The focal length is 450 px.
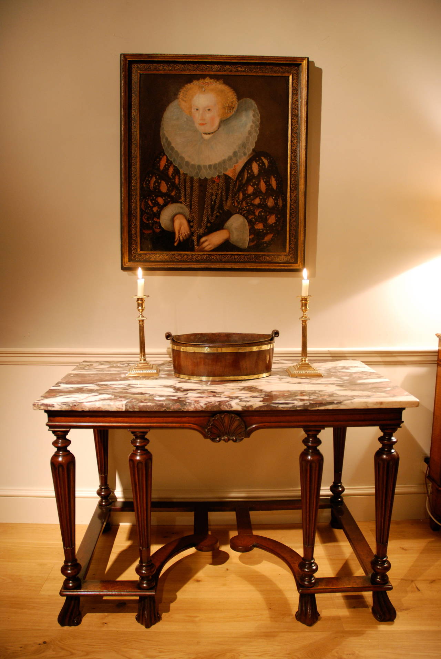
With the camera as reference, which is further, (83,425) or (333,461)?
(333,461)

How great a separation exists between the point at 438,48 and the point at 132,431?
2159mm

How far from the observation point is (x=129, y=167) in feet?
6.76

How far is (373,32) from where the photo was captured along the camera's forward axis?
81.2 inches

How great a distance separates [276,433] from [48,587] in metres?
1.17

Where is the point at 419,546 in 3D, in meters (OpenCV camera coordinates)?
(0.92, 0.99, 2.09)

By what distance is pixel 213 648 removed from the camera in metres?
1.53

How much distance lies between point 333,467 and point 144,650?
1.18 m

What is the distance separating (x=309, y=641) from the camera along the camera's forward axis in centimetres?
155

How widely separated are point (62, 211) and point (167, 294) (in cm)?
62

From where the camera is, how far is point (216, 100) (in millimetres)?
2047

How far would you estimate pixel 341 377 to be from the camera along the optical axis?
1.81 metres

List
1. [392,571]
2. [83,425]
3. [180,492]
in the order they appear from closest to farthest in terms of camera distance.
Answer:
1. [83,425]
2. [392,571]
3. [180,492]

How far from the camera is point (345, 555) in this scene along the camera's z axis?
78.8 inches

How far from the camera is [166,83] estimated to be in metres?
2.03

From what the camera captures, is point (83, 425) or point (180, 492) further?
point (180, 492)

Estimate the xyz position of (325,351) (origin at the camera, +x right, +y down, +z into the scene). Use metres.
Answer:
(0.51, 0.10, 2.21)

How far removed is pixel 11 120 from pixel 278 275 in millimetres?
1417

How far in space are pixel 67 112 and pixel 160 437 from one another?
5.18ft

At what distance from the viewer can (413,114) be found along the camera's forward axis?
2.12 metres

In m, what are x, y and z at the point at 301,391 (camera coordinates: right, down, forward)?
(0.29, 0.22, 1.61)

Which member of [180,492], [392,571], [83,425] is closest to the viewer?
[83,425]
